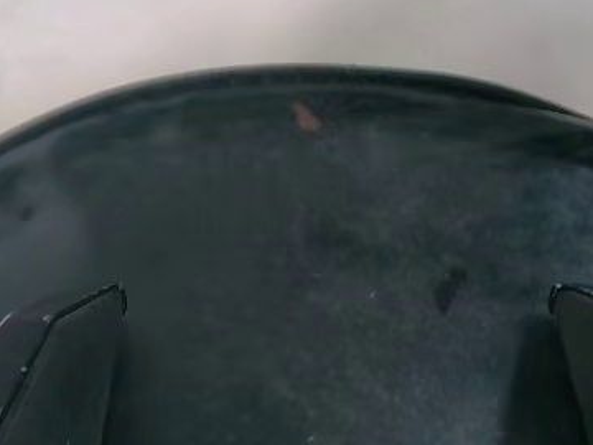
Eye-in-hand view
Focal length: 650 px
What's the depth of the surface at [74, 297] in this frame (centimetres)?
Around 9.9 cm.

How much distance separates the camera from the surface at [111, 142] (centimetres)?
Around 13.5 cm.

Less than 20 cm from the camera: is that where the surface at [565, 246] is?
Yes.

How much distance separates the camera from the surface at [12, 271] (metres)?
Around 0.120 m.

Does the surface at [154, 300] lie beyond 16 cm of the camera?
No.

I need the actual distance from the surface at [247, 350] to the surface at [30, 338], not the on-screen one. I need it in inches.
Around 1.6 in.

